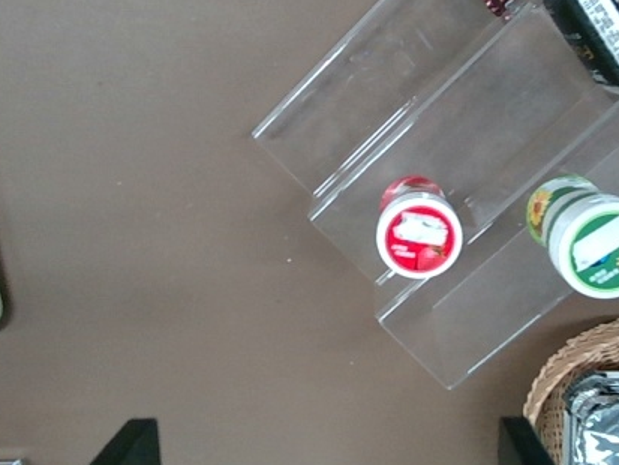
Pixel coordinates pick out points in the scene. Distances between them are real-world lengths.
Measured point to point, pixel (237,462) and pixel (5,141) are 0.398 meters apart.
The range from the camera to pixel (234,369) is 0.605 meters.
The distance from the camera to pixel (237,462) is 0.637 meters.
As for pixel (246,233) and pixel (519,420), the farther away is pixel (246,233).
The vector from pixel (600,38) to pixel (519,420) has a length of 0.303 meters.
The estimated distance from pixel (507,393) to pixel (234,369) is 0.280 meters.
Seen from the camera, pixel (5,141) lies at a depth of 0.564 meters.
